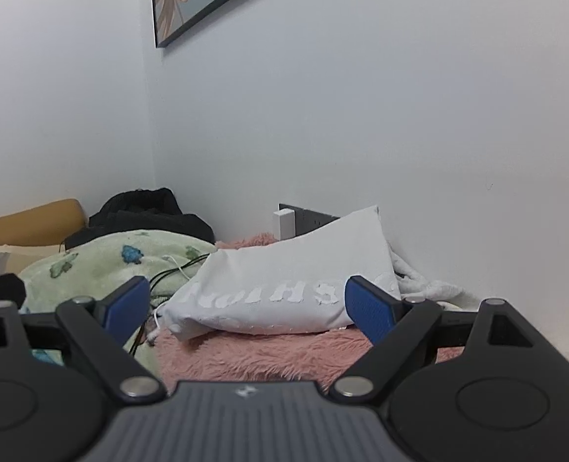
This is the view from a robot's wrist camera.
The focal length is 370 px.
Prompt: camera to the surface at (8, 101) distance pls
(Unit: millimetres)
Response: 1107 millimetres or so.

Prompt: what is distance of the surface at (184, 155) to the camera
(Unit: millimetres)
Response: Around 1210 millimetres.

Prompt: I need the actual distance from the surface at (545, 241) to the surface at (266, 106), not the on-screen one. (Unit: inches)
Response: Close to 24.2 inches.

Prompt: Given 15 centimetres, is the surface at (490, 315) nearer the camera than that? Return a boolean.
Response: true

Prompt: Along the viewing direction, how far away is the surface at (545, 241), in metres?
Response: About 0.364 metres from the camera.

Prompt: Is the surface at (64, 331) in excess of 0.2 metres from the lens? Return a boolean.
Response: false

